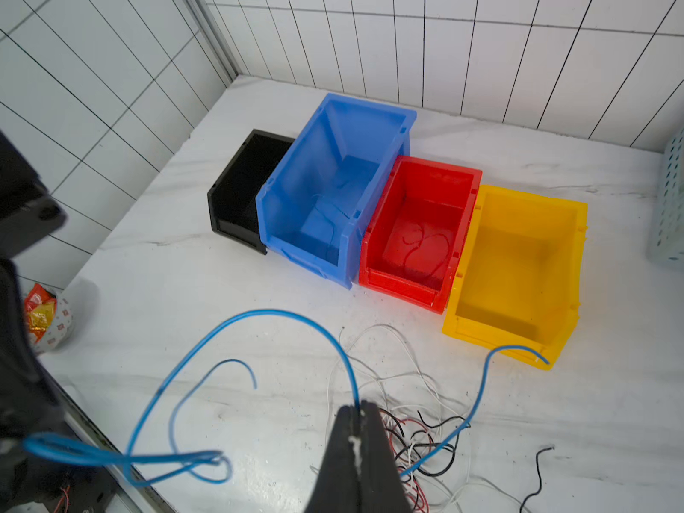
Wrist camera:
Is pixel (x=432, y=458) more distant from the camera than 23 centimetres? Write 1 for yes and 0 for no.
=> 1
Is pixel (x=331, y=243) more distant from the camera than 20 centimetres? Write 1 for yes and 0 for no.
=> 1
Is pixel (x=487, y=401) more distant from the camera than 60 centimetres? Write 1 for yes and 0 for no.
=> 0
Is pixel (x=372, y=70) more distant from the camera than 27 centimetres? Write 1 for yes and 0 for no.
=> 1
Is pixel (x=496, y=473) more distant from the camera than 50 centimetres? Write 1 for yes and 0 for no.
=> 0
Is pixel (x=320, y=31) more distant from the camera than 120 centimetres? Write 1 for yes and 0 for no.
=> 0
